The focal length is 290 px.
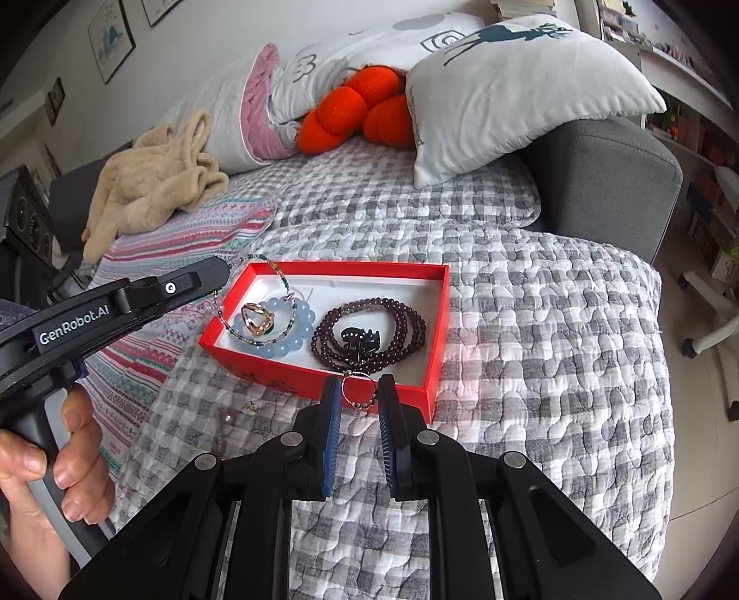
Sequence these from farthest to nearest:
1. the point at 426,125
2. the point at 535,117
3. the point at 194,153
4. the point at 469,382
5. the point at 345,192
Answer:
the point at 194,153 → the point at 345,192 → the point at 426,125 → the point at 535,117 → the point at 469,382

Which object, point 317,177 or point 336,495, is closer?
point 336,495

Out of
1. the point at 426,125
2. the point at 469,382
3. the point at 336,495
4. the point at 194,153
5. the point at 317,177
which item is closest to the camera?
the point at 336,495

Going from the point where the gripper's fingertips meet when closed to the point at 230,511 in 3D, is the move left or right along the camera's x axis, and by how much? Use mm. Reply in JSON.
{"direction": "left", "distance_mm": 38}

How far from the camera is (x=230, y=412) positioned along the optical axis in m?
0.218

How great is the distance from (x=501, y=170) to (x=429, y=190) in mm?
150

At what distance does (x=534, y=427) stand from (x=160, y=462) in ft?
1.042

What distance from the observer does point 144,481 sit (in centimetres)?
17.8

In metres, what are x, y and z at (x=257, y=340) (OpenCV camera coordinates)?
(-0.082, 0.022, 0.212)

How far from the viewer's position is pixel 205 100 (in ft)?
2.366

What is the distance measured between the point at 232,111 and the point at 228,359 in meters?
0.866

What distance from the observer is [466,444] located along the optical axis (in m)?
0.162

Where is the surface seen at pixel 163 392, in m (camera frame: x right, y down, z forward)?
(-0.227, 0.092, 0.258)

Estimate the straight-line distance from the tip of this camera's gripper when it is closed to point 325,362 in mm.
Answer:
62

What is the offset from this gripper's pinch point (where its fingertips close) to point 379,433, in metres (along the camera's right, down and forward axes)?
(0.011, 0.047, 0.053)

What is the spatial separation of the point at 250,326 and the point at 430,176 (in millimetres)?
339

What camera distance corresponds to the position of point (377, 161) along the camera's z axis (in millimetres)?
527

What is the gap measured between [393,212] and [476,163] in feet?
0.471

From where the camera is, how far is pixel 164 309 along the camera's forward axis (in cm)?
10.7

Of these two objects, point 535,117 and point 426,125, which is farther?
point 426,125

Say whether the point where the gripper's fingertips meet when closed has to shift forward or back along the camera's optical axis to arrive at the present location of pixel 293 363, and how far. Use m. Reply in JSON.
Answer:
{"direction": "forward", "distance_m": 0.065}

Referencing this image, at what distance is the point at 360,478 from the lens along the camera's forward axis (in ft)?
0.540

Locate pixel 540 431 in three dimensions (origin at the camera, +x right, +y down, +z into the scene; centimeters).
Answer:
(12.0, 8.0, 15.0)

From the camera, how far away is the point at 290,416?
0.208 m

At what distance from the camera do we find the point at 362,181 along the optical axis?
0.475 m

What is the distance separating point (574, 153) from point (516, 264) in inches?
6.26

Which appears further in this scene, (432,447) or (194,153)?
(194,153)
